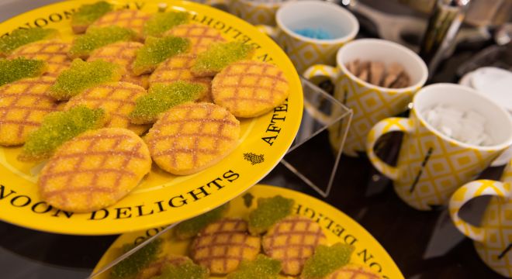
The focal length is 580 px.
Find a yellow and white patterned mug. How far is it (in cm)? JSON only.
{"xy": [366, 91], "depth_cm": 48.1}
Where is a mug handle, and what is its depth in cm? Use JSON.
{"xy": [378, 133], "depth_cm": 46.7}
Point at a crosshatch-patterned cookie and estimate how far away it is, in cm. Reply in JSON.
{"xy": [94, 170], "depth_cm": 34.3}
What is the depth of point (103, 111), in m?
0.368
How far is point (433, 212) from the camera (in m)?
0.508
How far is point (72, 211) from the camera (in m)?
0.329
